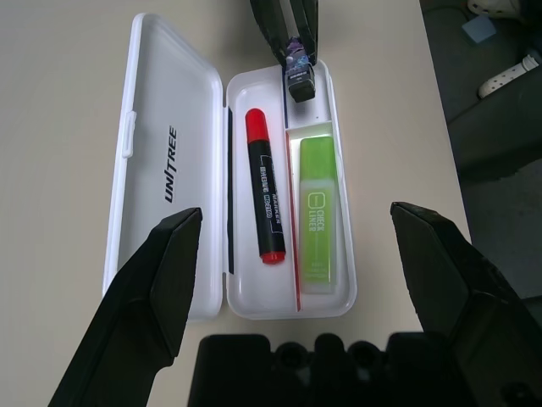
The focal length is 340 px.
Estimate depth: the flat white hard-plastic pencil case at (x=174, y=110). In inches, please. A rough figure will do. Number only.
9
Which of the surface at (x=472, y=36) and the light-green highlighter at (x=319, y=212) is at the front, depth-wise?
light-green highlighter at (x=319, y=212)
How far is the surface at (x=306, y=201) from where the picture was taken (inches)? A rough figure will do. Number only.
9
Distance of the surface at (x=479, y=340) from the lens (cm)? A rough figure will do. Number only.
8
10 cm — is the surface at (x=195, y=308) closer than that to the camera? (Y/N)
N
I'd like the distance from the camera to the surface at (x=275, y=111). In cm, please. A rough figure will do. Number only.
27
